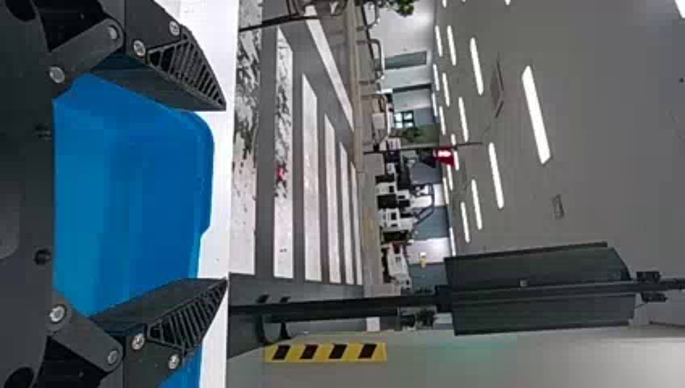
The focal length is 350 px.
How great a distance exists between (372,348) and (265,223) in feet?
3.637

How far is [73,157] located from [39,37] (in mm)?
263

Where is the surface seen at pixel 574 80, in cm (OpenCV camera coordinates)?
(228.7, -113.5, 350.3)

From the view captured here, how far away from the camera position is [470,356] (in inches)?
81.17

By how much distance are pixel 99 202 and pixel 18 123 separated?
11.26 inches

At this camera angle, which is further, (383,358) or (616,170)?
(616,170)

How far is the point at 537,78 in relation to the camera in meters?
4.410

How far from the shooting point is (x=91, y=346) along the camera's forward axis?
10.8 centimetres

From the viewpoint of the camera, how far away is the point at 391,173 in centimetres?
841.4

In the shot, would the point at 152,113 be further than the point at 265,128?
No

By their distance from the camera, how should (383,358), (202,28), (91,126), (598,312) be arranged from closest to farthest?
(91,126), (202,28), (598,312), (383,358)

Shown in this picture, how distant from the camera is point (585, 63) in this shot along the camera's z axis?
3.301 m

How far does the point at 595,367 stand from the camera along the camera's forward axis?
1.883 metres

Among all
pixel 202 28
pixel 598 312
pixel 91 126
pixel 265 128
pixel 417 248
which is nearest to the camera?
pixel 91 126

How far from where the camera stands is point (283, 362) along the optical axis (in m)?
2.232

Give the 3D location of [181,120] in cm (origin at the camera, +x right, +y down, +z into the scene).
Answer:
(-17.3, -7.6, 36.5)

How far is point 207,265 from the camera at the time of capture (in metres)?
0.488

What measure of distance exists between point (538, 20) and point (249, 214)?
4.400 metres

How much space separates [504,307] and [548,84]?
360.5 centimetres

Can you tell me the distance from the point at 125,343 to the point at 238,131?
227.2 centimetres

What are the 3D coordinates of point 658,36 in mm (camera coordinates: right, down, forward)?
(2176, -1094, 2442)

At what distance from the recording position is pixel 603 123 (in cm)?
304.8
